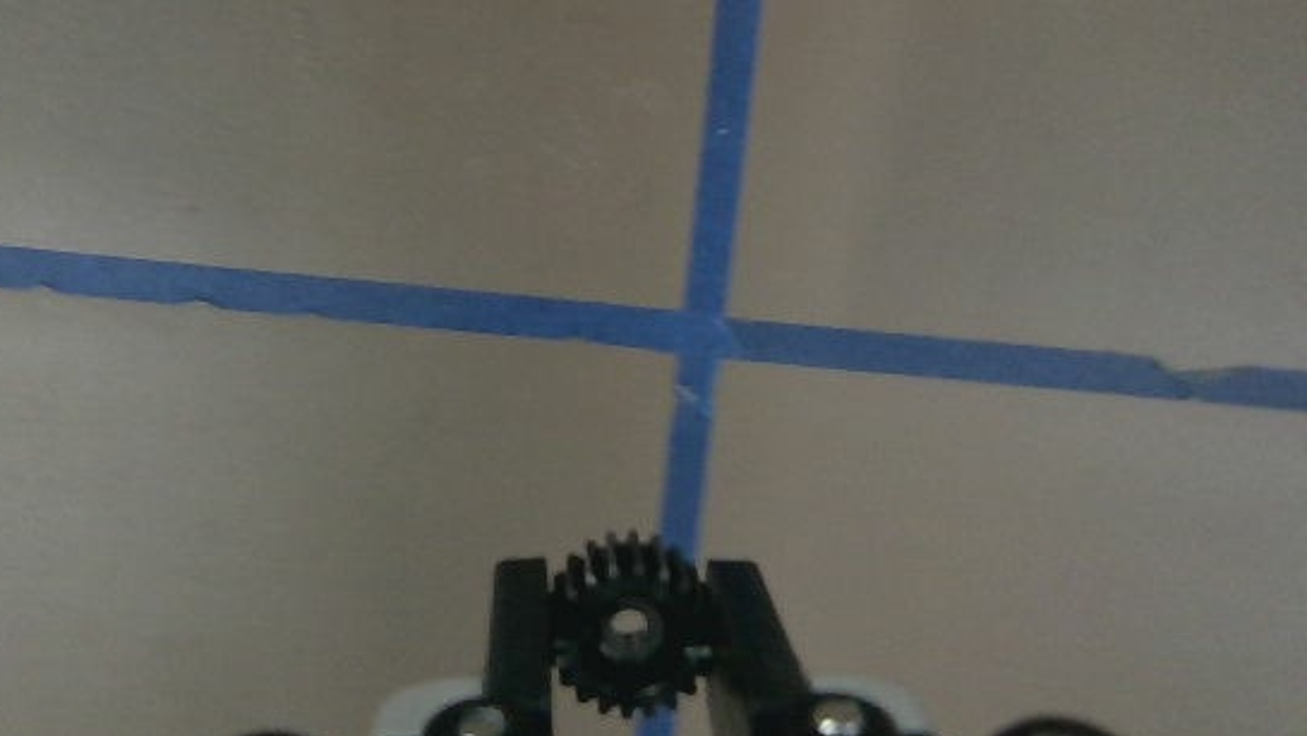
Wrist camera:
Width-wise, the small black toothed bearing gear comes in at 2 centimetres.
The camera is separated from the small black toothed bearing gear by 14 centimetres.
